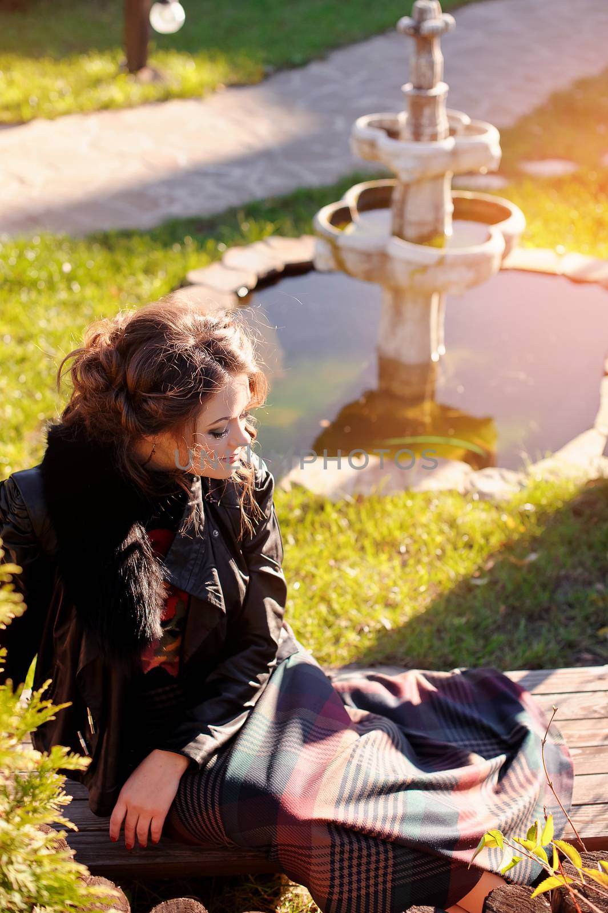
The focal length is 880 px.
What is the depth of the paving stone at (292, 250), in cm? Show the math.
Edge pixels: (262, 240), (315, 239)
True size ≈ 29.9 cm
Apparent size = √((315 − 262)² + (240 − 239)²) = 53 px
Distance = focal length × true size / apparent size = 880 × 29.9 / 53 = 496.5 cm
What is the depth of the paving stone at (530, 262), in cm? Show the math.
Edge pixels: (505, 258), (559, 263)
True size ≈ 30.2 cm
Apparent size = √((559 − 505)² + (263 − 258)²) = 54 px
Distance = focal length × true size / apparent size = 880 × 30.2 / 54 = 492.1 cm
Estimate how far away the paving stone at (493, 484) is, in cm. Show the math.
Edge pixels: (469, 477), (525, 484)
True size ≈ 22.5 cm
Apparent size = √((525 − 469)² + (484 − 477)²) = 56 px
Distance = focal length × true size / apparent size = 880 × 22.5 / 56 = 353.6 cm
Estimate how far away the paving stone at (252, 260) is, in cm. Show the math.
Edge pixels: (228, 249), (282, 270)
True size ≈ 32.3 cm
Apparent size = √((282 − 228)² + (270 − 249)²) = 58 px
Distance = focal length × true size / apparent size = 880 × 32.3 / 58 = 490.1 cm
